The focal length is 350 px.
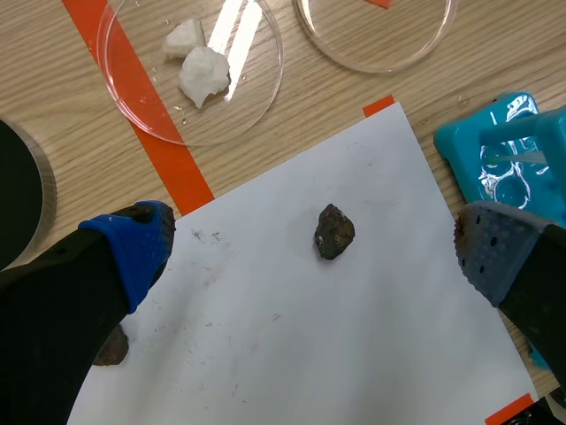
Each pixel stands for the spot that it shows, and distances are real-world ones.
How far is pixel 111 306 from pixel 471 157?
187 mm

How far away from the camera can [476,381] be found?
8.48 inches

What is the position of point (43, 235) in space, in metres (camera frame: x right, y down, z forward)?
(-0.126, 0.008, 0.179)

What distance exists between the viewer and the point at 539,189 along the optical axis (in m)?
0.199

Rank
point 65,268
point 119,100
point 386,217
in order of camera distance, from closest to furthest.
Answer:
point 65,268
point 119,100
point 386,217

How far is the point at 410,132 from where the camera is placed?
0.661ft

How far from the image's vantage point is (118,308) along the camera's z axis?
8.8 cm

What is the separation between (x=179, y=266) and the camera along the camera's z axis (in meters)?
0.189

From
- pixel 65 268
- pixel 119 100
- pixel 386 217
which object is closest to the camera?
pixel 65 268

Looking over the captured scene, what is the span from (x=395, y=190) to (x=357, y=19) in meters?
0.099

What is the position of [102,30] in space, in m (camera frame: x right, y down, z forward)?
(-0.095, -0.097, 0.178)

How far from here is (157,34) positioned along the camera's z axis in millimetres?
181

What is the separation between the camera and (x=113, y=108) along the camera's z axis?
181 mm

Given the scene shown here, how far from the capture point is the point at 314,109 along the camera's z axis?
194 mm

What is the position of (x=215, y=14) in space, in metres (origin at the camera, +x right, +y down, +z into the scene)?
(-0.038, -0.109, 0.184)

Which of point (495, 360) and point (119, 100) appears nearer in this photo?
point (119, 100)

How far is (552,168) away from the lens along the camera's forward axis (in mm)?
141

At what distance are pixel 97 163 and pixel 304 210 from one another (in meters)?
0.113

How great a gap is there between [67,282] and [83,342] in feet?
0.049

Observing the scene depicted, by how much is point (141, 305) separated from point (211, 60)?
13.4cm

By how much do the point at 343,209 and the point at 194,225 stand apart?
84mm

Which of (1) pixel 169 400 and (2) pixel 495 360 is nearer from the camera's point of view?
(1) pixel 169 400
